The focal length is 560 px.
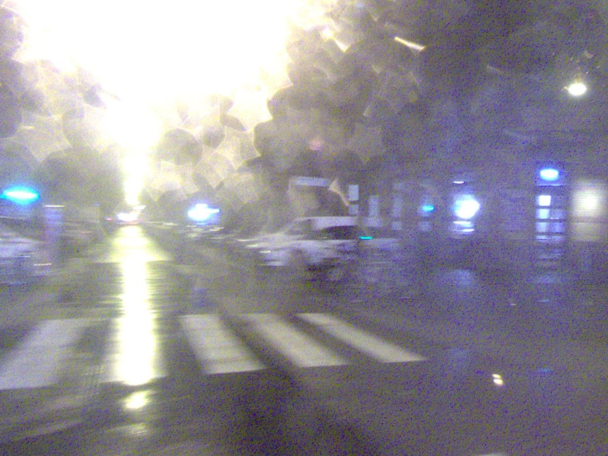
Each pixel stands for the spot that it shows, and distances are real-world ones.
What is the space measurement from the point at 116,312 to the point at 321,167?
91.5ft

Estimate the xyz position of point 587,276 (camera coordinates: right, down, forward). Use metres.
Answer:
(8.36, 1.37, 15.50)

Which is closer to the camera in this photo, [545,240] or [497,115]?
[497,115]

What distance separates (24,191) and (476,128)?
43.4m

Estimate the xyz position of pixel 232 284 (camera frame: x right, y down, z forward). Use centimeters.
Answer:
(-180, 141, 1485)

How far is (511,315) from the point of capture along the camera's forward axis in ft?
31.0

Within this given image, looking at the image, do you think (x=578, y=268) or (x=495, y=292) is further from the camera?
(x=578, y=268)

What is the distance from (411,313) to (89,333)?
207 inches

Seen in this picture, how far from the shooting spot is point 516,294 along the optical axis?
1204cm

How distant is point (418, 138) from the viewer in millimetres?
23823

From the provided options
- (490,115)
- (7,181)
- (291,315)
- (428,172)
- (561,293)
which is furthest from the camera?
(7,181)

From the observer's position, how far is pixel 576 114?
16.7 metres

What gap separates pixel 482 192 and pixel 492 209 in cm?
91

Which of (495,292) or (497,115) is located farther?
(497,115)

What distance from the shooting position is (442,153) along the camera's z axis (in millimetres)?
21894

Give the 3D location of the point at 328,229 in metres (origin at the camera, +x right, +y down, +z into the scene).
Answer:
(0.79, 0.04, 17.25)

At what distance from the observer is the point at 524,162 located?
1812cm

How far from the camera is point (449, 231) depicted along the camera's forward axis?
851 inches

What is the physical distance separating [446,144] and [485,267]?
547 centimetres

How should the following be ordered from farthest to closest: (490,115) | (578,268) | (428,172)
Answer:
(428,172), (490,115), (578,268)

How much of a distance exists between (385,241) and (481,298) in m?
7.69

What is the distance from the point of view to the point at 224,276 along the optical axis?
17009mm

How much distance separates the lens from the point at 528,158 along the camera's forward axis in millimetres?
18109
